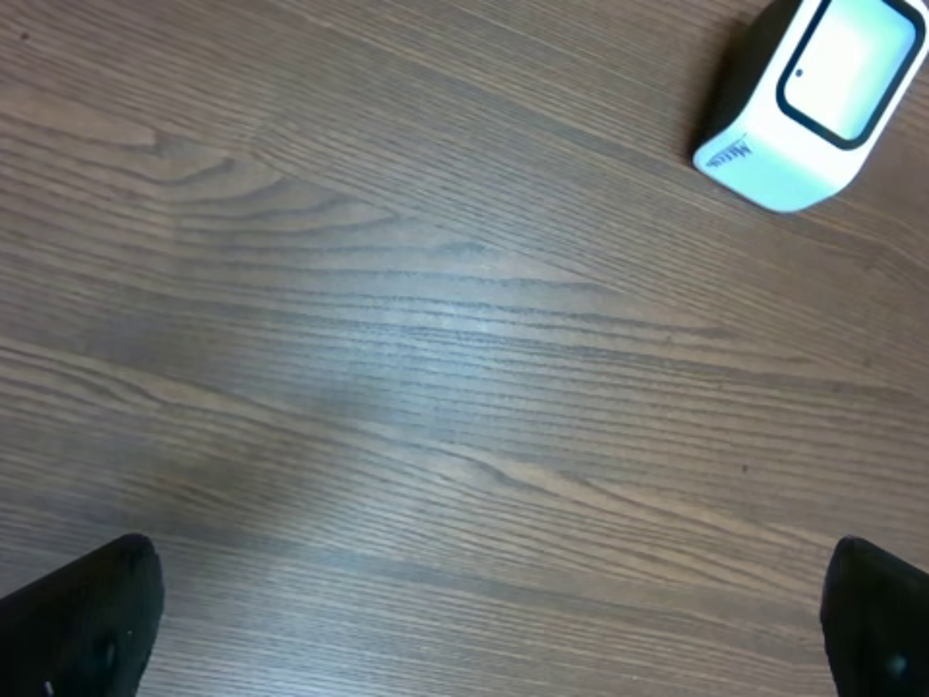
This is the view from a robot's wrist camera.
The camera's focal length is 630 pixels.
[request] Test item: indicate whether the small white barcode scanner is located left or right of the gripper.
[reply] The lateral correction needed for the small white barcode scanner is to the right.
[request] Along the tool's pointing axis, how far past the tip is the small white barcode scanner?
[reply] Along the tool axis, the small white barcode scanner sits beyond the tool tip by 0.331 m.
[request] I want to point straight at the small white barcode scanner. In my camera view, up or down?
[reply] To aim directly at the small white barcode scanner, the end effector must shift, in its own camera frame, up.
